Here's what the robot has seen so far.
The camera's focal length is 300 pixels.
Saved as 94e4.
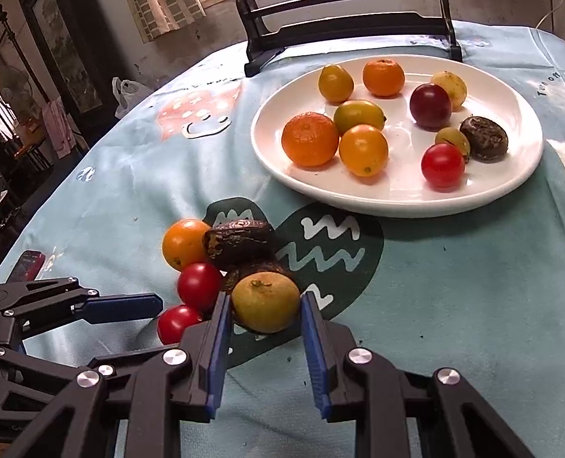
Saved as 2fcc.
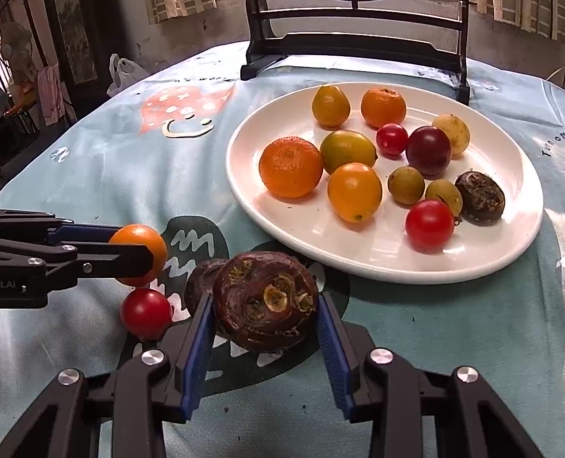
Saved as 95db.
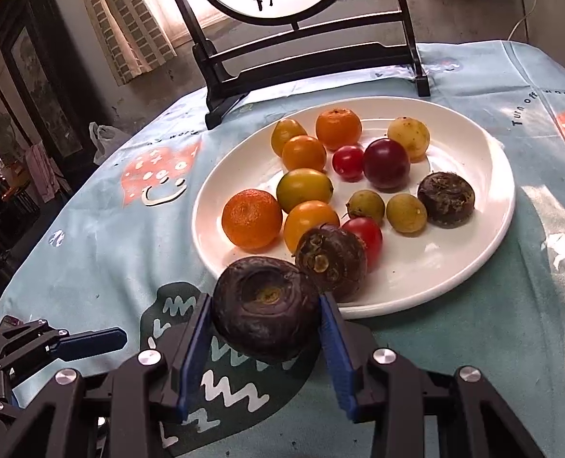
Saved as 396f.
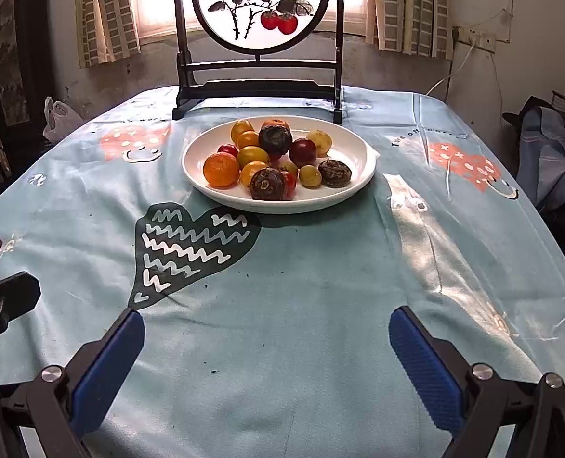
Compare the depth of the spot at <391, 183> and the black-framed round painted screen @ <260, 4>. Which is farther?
the black-framed round painted screen @ <260, 4>
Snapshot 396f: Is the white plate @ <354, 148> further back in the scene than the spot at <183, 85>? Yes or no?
no
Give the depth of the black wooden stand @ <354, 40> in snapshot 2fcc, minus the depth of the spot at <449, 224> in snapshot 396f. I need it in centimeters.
10.1 cm
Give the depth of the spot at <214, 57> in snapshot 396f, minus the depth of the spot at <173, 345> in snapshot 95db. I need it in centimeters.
102.6 cm
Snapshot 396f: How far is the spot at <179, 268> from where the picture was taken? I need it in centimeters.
about 27.3 cm
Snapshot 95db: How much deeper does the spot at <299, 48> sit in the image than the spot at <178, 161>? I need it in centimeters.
about 54.3 cm
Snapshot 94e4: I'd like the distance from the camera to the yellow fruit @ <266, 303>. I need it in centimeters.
about 11.3 cm
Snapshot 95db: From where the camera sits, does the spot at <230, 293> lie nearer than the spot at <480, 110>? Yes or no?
yes
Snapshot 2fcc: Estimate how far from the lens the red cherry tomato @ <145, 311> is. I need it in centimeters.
about 14.5 cm
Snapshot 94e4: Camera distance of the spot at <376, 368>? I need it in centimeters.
about 7.3 cm
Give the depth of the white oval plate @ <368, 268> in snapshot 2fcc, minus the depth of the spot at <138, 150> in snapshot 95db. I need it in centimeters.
-34.9 cm
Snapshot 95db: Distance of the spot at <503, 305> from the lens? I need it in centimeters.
about 13.2 cm
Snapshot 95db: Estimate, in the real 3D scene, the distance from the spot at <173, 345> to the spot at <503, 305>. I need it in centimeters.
about 17.0 cm
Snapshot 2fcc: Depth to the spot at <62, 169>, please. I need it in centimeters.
about 31.5 cm
